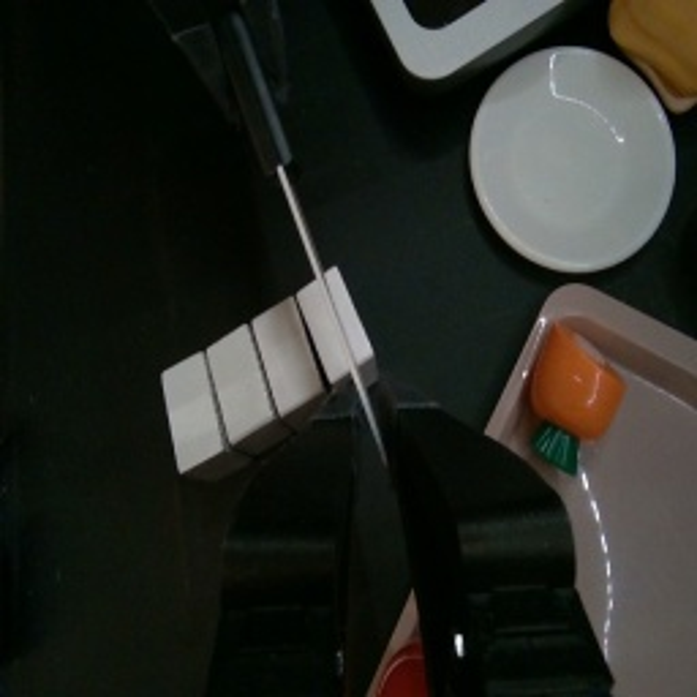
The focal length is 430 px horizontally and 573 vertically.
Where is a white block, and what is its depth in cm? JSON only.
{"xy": [251, 426], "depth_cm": 19.1}
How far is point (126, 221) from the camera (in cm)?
26.5
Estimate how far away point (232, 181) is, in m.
0.26
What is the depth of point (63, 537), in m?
0.22
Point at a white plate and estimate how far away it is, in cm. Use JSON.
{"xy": [573, 153], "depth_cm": 22.6}
